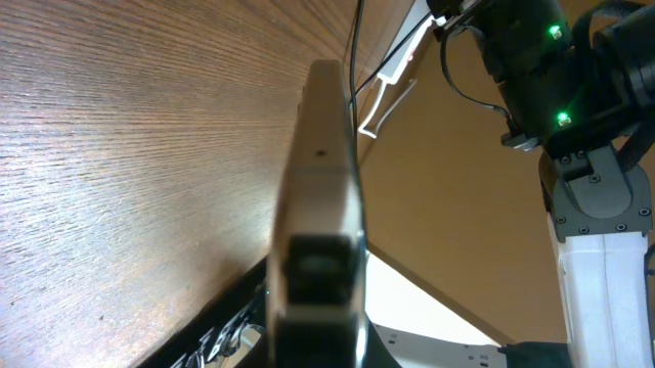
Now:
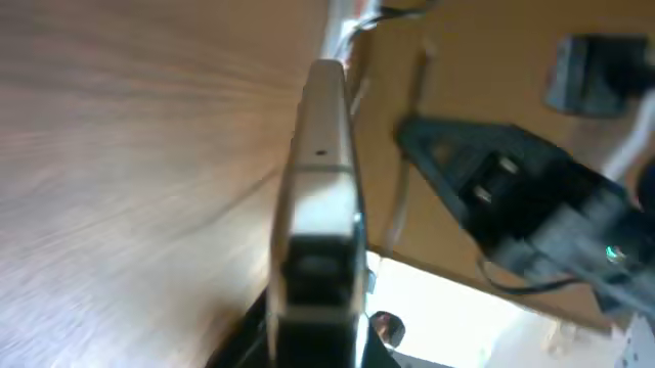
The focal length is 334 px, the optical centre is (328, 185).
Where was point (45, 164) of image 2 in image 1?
[155, 53]
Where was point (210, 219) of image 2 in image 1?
[256, 168]
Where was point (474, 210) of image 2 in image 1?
moved
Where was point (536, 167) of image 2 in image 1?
moved
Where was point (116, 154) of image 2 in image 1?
[211, 69]
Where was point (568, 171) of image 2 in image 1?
moved
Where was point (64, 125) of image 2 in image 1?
[184, 18]
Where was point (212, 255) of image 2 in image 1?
[244, 205]
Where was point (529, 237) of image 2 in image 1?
moved
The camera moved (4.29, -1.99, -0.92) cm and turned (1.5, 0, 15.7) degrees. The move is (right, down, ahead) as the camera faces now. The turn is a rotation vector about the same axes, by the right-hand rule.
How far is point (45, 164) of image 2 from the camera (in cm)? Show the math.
Match in image 1: (155, 53)
Lens distortion: small
With the camera's turn undone = (155, 53) rotated by (-1.5, 0, -15.7) degrees = (129, 114)
Shift in x = 129 - 45 = 84 px
Pixels from centre = 129 - 328 = -199 px
Depth = (focal length × move right - pixels from centre × move ahead) / shift = (334 × 4.29 - (-199) × (-0.92)) / 84 = (1432.86 - 183.08) / 84 = 1249.78 / 84 = 14.9 cm
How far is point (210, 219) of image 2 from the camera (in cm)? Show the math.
Match in image 1: (256, 168)
Lens distortion: small
With the camera's turn undone = (256, 168) rotated by (-1.5, 0, -15.7) degrees = (255, 197)
Shift in x = 255 - 210 = 45 px
Pixels from centre = 255 - 328 = -73 px
Depth = (focal length × move right - pixels from centre × move ahead) / shift = (334 × 4.29 - (-73) × (-0.92)) / 45 = (1432.86 - 67.16) / 45 = 1365.7 / 45 = 30.3 cm
